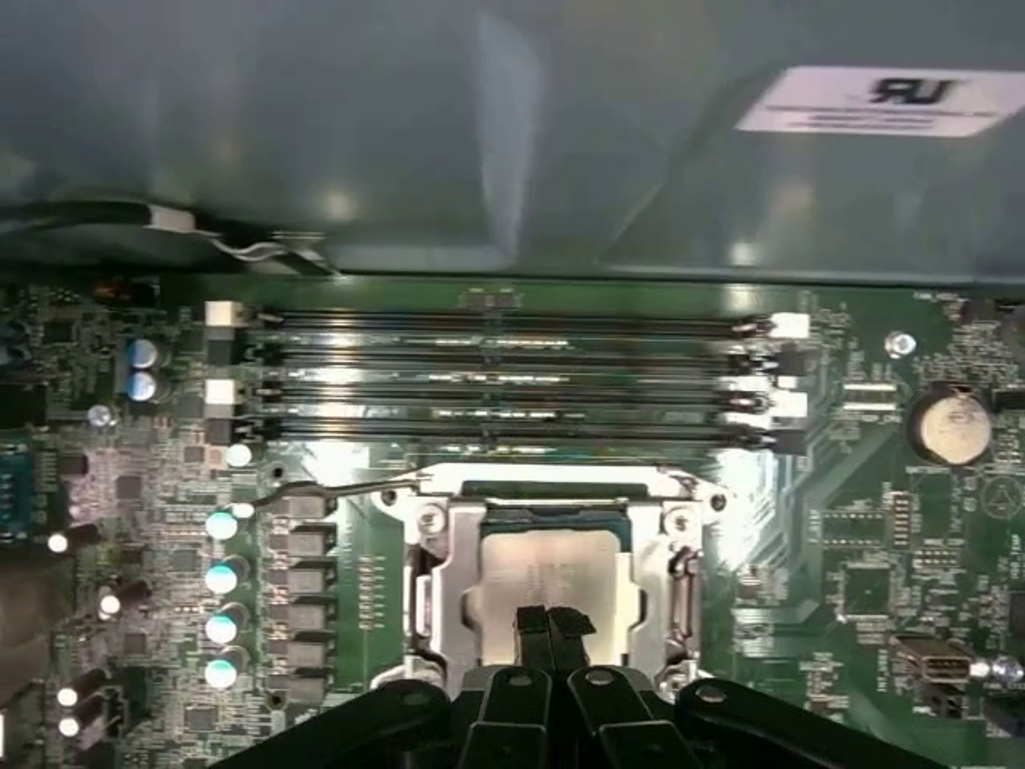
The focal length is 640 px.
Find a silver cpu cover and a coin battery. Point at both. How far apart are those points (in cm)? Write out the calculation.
Silver cpu cover: at (430, 585), depth ≈ 17.6 cm
Coin battery: at (948, 425), depth ≈ 17.7 cm
Difference in the image plane ≈ 15.3 cm
Depth difference = 17.7 − 17.6 = 0.1 cm
Total distance = √(difference in the image plane² + depth difference²) = √(15.3² + 0.1²) = 15.3 cm
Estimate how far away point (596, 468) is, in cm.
18.1
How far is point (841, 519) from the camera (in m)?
0.184
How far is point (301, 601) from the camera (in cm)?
17.7
